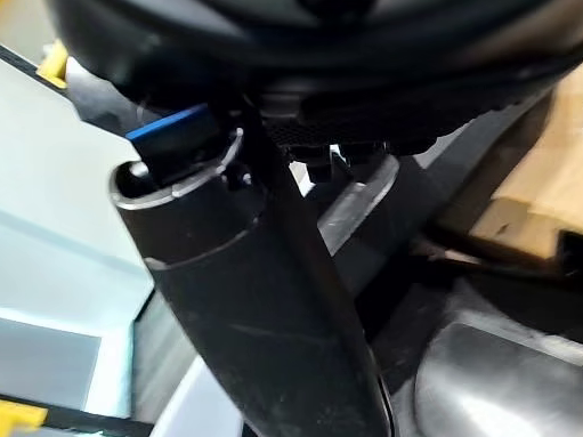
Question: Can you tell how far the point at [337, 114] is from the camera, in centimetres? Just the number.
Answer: 6.6

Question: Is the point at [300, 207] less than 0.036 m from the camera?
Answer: No.

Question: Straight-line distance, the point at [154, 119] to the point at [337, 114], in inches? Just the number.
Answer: 1.3

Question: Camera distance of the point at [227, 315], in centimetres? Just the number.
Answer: 7.0

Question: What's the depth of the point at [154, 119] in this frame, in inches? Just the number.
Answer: 2.5

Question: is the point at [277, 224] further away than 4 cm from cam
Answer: Yes.

